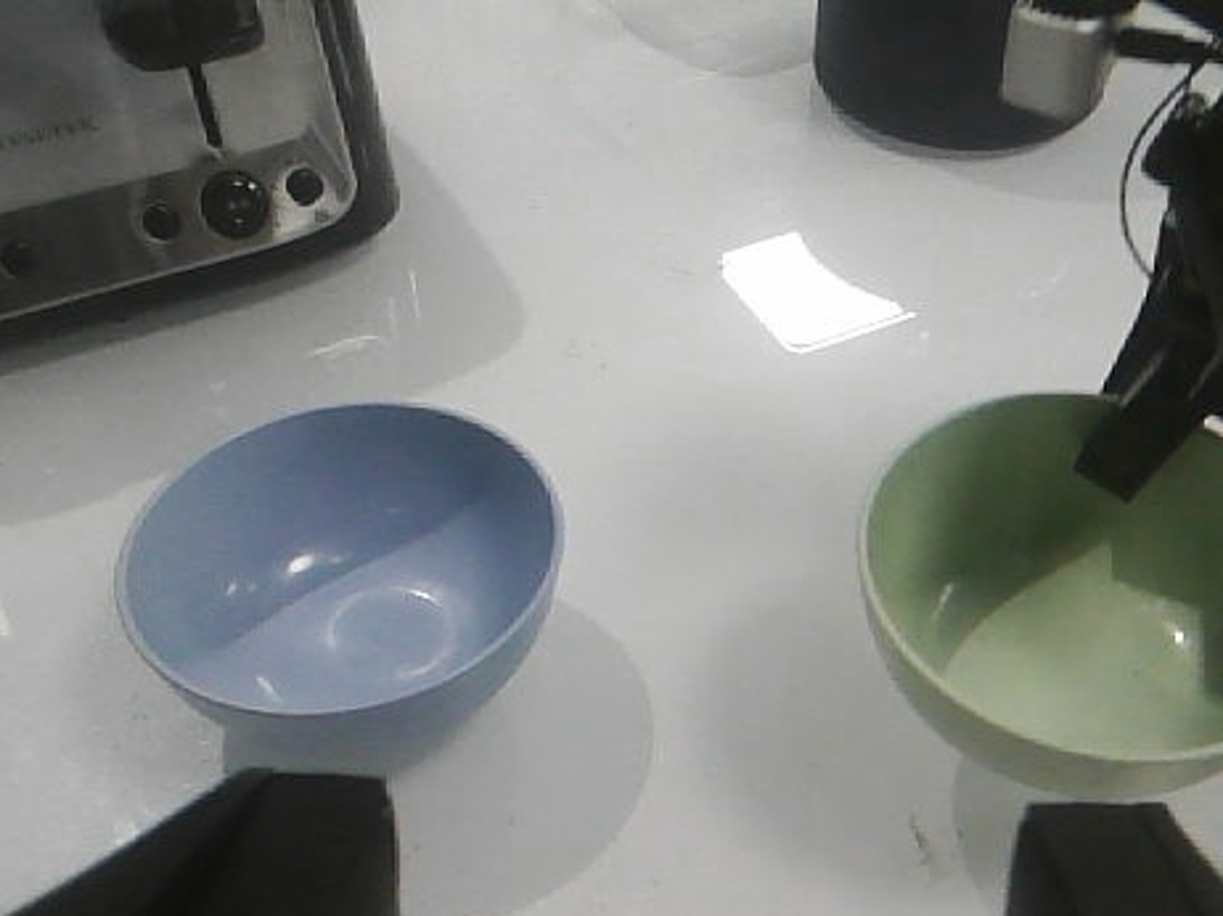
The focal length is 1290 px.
Operator: Quick one: is the blue bowl under 90 mm wide? Write 1 for yes and 0 for no.
Robot: 0
